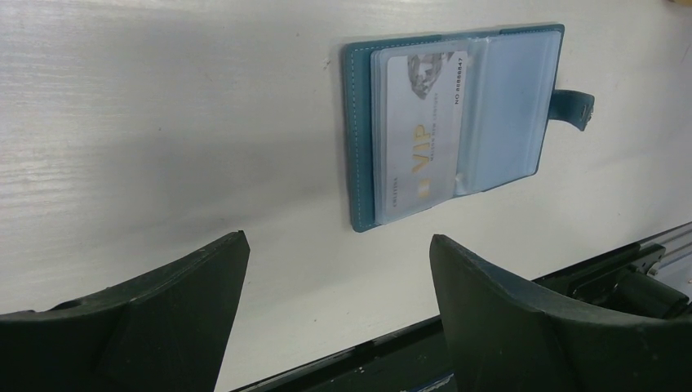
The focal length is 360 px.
Would a sleeve tailored to the card holder at pixel column 453, row 98 be too loose on the whitish credit card at pixel column 426, row 77?
yes
If a slot were just wide enough for the whitish credit card at pixel column 426, row 77 to pass through, could the card holder at pixel column 453, row 98 pass through it too?
no
